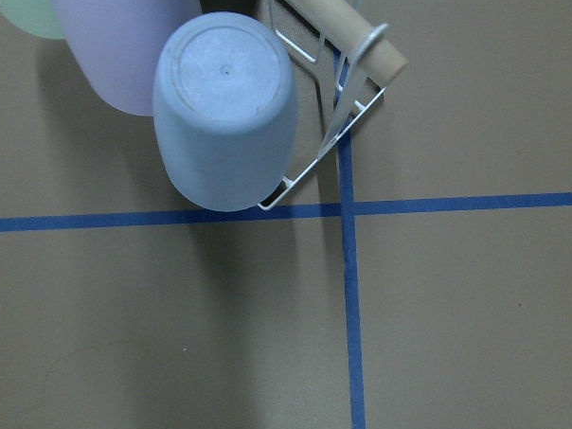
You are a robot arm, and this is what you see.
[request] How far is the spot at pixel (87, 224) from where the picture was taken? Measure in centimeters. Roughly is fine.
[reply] That's 33cm.
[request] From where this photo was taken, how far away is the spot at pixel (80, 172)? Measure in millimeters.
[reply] Somewhere near 331mm.
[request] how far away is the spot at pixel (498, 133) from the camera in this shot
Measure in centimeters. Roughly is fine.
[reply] It's about 34cm away.
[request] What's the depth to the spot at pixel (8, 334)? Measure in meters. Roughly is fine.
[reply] I'd say 0.32m.
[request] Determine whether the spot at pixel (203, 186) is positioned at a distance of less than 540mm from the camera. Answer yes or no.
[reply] yes
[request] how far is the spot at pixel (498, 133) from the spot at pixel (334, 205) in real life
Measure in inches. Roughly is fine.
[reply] They're about 6in apart.
